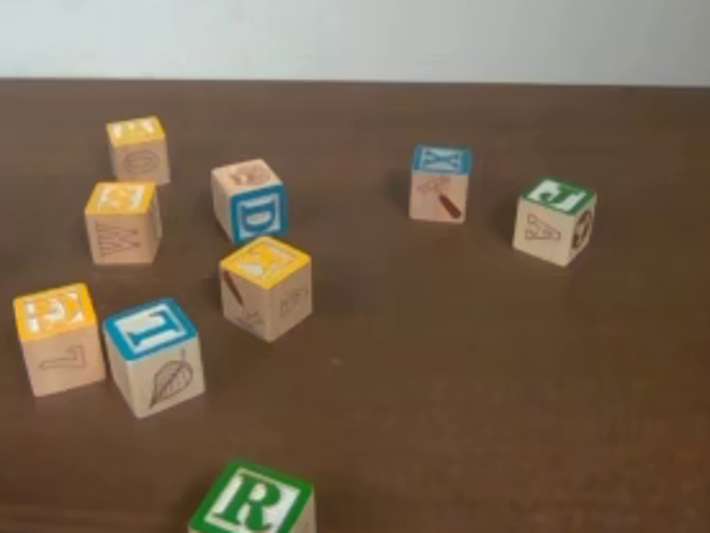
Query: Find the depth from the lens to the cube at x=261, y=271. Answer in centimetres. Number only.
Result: 36.6
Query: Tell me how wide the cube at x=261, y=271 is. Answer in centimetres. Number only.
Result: 3.9
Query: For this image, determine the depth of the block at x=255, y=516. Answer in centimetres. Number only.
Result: 25.7
